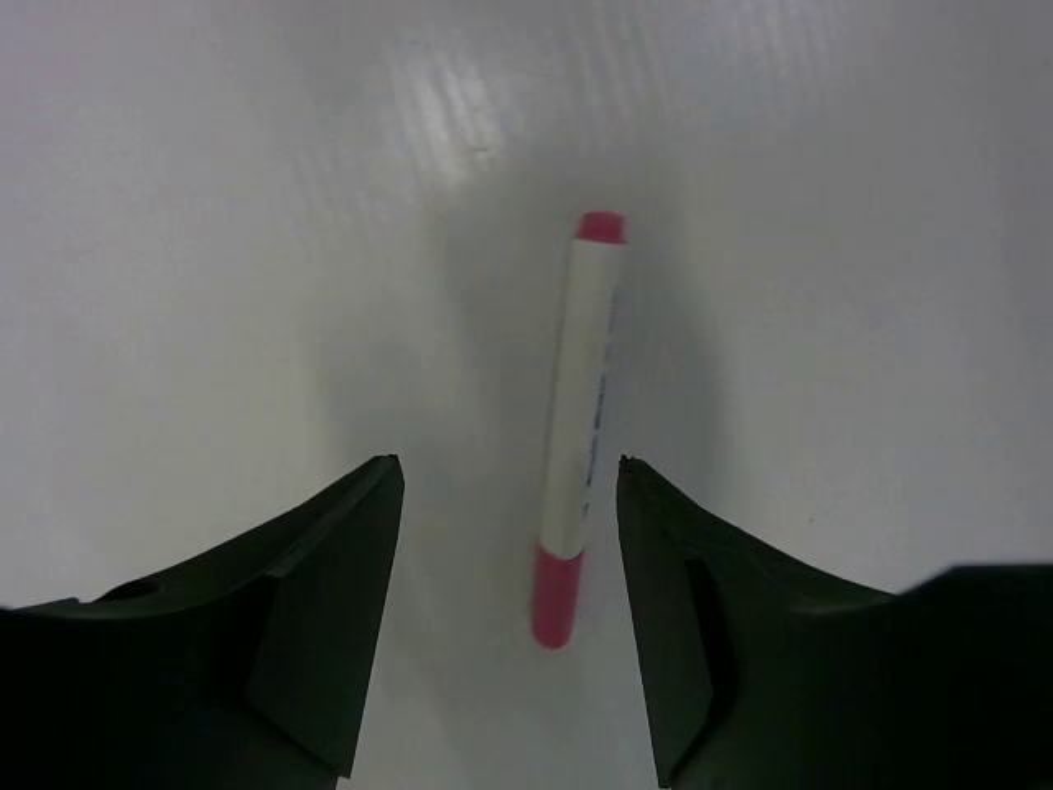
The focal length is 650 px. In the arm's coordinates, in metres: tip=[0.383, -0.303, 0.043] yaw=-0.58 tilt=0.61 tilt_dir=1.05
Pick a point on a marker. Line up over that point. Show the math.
Marker: pixel (598, 247)
Going straight down, the gripper lands at: (512, 436)
Gap right in the picture ≈ 0.023 m
Gap up in the picture ≈ 0.051 m
Picture right, in the arm's axes = (cos(yaw), sin(yaw)) = (cos(-0.58), sin(-0.58)) = (0.836, -0.548)
Picture up, in the arm's axes = (-sin(yaw), cos(yaw)) = (0.548, 0.836)
Move = gap right × picture right + gap up × picture up = 0.023 × (0.836, -0.548) + 0.051 × (0.548, 0.836) = (0.047, 0.030) m
New position = tip + move = (0.383, -0.303) + (0.047, 0.030) = (0.430, -0.273) m
Distance to move = √(0.047² + 0.030²) = 0.056 m
Lined up already (within 0.02 m)? 0.056 ≥ 0.02, so no
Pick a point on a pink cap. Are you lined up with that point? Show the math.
Pink cap: pixel (556, 575)
Going straight down, the gripper lands at: (512, 436)
Gap right in the picture ≈ 0.013 m
Gap up in the picture ≈ -0.043 m
Picture right, in the arm's axes = (cos(yaw), sin(yaw)) = (cos(-0.58), sin(-0.58)) = (0.836, -0.548)
Picture up, in the arm's axes = (-sin(yaw), cos(yaw)) = (0.548, 0.836)
Move = gap right × picture right + gap up × picture up = 0.013 × (0.836, -0.548) + (-0.043) × (0.548, 0.836) = (-0.013, -0.043) m
New position = tip + move = (0.383, -0.303) + (-0.013, -0.043) = (0.370, -0.346) m
Distance to move = √((-0.013)² + (-0.043)²) = 0.045 m
Lined up (within 0.02 m)? 0.045 ≥ 0.02, so no
